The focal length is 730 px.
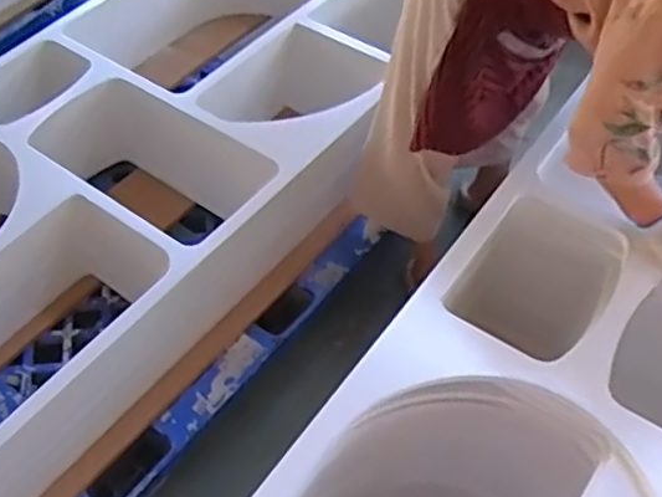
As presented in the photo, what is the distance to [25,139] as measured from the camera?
4.832 feet

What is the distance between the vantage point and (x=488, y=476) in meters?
1.182

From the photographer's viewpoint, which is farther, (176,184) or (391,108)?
(176,184)

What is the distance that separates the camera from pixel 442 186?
153.8 centimetres

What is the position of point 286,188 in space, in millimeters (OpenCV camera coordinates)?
(-101, -117, 1483)

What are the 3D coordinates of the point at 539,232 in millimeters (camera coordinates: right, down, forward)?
(366, -21, 1422)

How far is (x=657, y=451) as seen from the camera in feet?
3.113

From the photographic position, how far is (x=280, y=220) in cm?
150.6

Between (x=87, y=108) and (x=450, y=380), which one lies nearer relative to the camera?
(x=450, y=380)

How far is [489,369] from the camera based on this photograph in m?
1.024

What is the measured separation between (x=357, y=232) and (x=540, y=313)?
1.422ft

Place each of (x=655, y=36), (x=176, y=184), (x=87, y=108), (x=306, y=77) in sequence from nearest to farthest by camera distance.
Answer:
(x=655, y=36)
(x=87, y=108)
(x=176, y=184)
(x=306, y=77)

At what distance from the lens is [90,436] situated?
1.281 meters

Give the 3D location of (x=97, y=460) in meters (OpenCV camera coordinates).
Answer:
(-0.441, 0.398, 1.281)

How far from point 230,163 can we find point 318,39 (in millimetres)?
435

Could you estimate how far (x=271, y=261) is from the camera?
158.1 centimetres

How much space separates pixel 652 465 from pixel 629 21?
0.533 m

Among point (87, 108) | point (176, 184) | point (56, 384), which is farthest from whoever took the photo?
point (176, 184)

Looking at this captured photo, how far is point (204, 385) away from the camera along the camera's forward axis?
1.400 metres

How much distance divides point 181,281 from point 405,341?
469 mm

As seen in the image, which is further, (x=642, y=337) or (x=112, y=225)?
(x=112, y=225)

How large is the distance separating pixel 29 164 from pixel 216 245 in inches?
16.91

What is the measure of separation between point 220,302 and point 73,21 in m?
0.752
